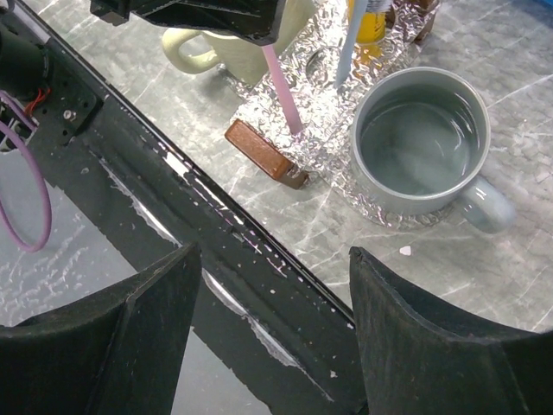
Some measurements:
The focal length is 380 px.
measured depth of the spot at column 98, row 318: 77mm
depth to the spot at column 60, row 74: 434mm
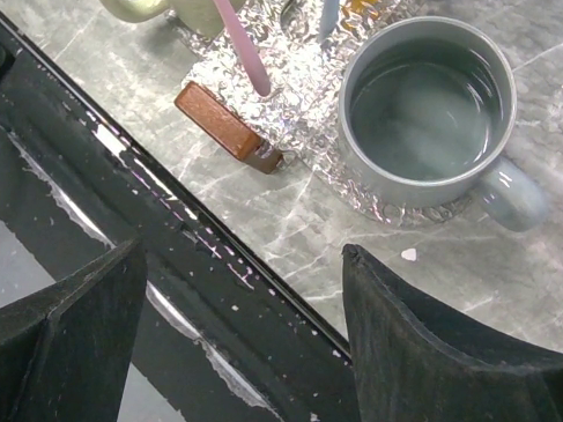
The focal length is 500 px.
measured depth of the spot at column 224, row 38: 307mm
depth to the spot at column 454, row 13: 346mm
